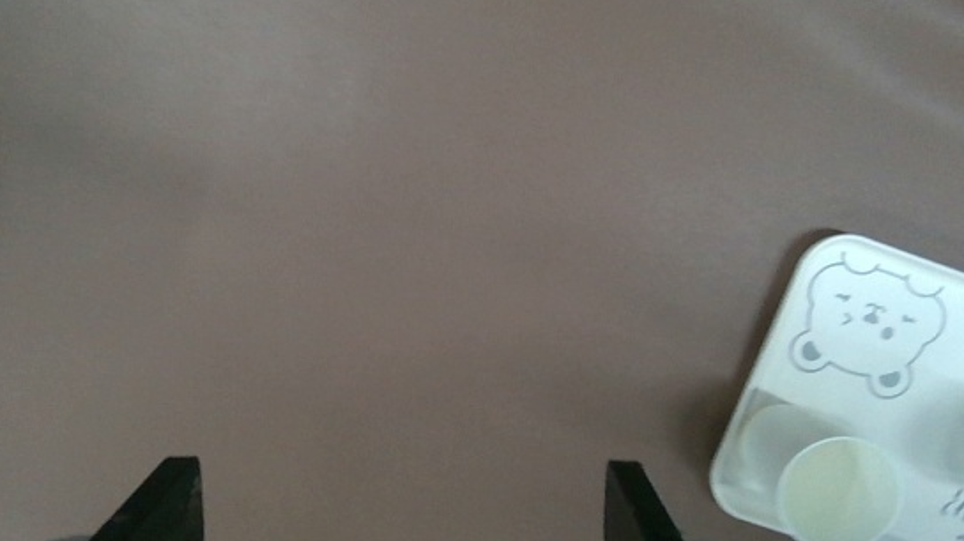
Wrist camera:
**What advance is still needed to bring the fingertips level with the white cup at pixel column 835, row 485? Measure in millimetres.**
260 millimetres

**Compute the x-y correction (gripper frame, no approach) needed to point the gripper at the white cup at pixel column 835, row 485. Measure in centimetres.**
Right 25.8 centimetres, down 11.9 centimetres

